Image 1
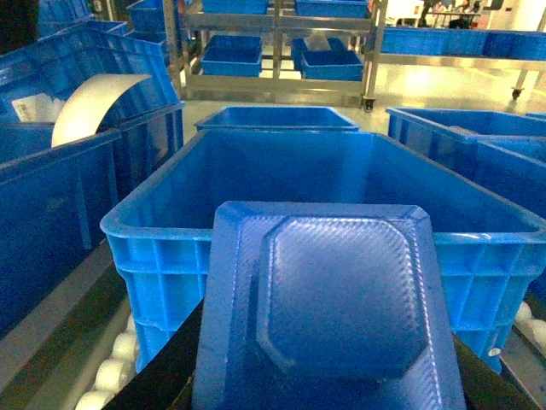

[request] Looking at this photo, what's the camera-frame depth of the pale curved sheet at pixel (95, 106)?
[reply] Depth: 52.8 centimetres.
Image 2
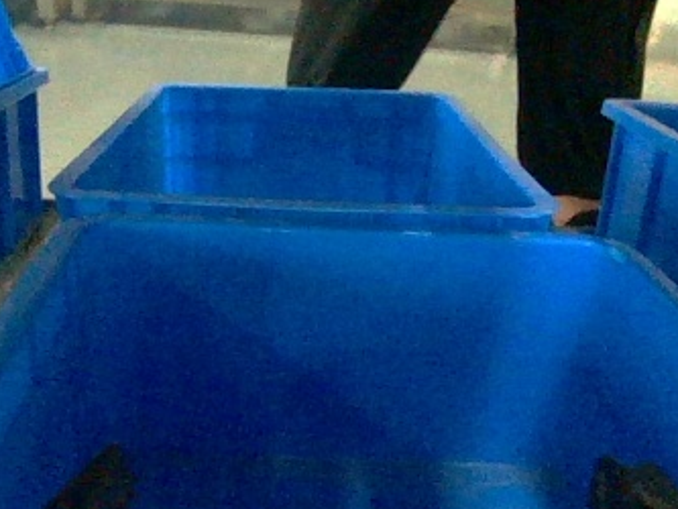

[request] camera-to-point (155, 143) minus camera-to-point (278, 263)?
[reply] Depth difference is 36.8 centimetres.
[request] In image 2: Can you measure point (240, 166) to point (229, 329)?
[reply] Roughly 44.9 centimetres in a straight line.
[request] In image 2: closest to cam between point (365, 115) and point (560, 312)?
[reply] It looks like point (560, 312) is nearer.
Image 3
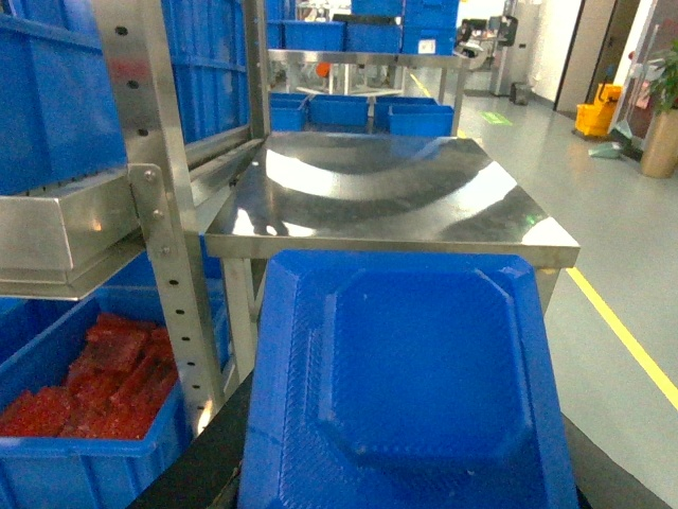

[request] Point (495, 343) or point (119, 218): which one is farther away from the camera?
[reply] Probably point (119, 218).
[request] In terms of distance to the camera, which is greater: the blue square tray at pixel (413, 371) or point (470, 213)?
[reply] Point (470, 213) is further away.
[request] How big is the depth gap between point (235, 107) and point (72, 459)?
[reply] by 46.4 centimetres
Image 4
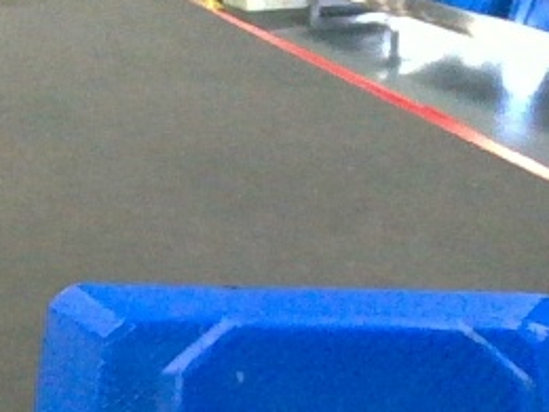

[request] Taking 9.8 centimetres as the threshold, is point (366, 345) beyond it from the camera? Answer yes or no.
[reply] No.
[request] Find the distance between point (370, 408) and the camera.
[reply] Roughly 6.5 centimetres from the viewpoint.
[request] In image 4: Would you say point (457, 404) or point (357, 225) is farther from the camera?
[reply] Point (357, 225), I'd say.
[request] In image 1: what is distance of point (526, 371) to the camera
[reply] Somewhere near 30.3 centimetres.
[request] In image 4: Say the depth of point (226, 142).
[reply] Roughly 85.2 centimetres from the viewpoint.
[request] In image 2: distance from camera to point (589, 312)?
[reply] Estimated at 47.3 centimetres.
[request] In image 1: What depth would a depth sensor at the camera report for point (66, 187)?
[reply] Roughly 43.6 centimetres.
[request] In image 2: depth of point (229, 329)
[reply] Approximately 47.8 centimetres.
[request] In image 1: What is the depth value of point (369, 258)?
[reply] I'd estimate 6.6 centimetres.
